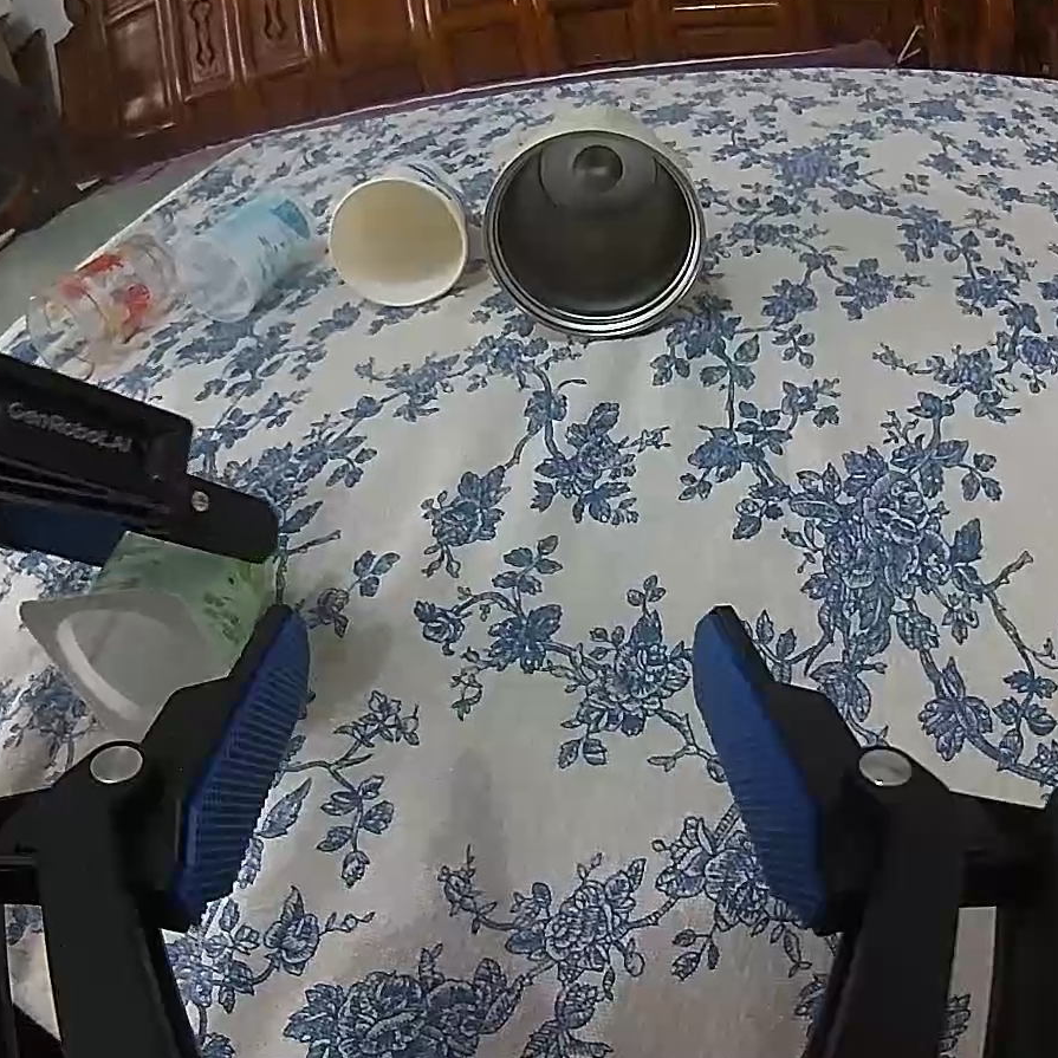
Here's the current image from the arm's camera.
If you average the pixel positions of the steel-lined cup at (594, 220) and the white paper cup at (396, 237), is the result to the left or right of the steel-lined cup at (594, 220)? left
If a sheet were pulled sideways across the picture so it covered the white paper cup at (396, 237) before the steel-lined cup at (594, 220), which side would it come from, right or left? left
